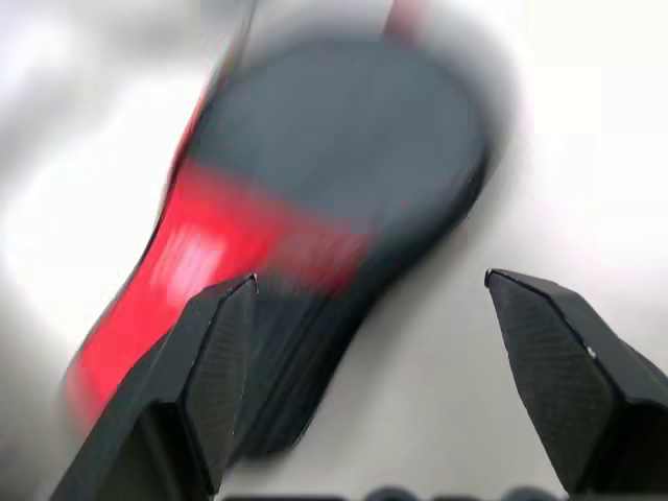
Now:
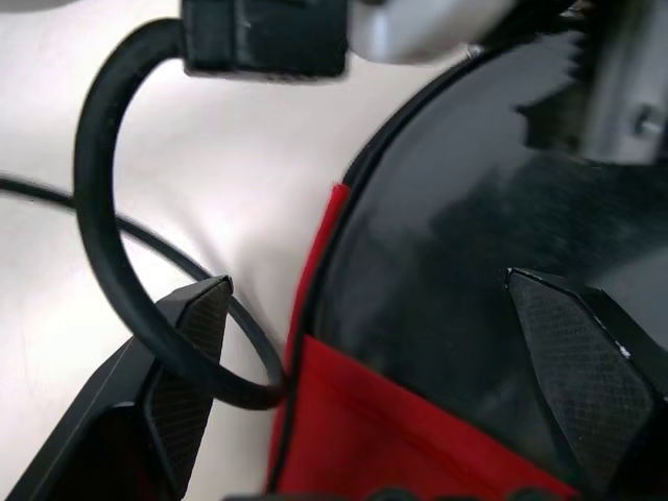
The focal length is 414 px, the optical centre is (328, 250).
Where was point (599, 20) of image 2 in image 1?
out of view
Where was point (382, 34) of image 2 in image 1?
out of view
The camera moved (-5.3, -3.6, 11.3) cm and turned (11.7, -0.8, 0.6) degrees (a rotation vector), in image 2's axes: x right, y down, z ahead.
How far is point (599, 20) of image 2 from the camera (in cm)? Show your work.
Same point in image 1: out of view, so can't triangulate
Depth ≈ 7.6 cm
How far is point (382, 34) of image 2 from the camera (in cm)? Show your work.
Same point in image 1: out of view, so can't triangulate
Depth ≈ 6.7 cm
